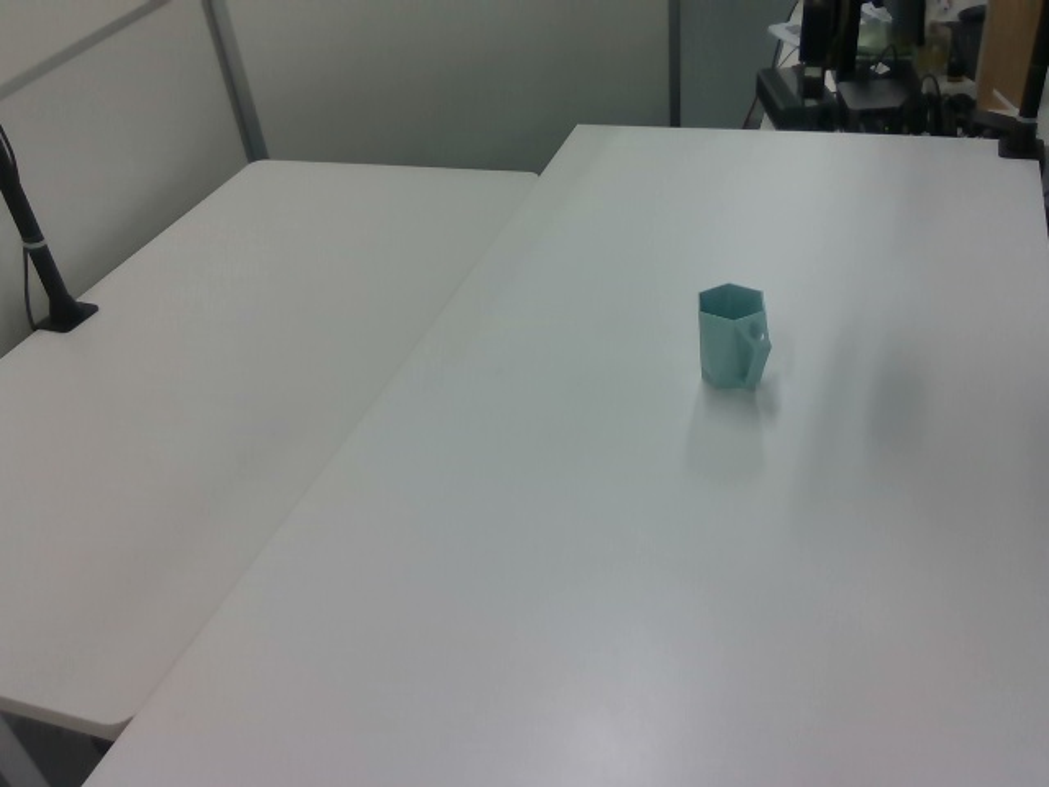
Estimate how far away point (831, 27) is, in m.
1.009
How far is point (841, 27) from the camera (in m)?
1.077
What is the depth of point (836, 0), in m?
1.009
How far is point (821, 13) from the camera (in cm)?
97.4
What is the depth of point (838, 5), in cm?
100.8
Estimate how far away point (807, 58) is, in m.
0.999
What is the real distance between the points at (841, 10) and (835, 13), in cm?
0.8
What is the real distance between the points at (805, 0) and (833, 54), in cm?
13.9
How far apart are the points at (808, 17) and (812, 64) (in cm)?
5.2
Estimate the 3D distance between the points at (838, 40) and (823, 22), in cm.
12.5
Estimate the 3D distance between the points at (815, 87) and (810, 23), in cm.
6.8
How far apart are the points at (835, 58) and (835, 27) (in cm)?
9.9
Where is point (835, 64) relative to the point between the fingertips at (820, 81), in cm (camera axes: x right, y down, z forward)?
2.4, -2.6, 2.6
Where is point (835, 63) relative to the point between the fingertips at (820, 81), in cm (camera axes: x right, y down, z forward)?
2.4, -2.8, 2.5
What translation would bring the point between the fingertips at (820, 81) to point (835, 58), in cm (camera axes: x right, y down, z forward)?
2.3, -3.2, 2.2
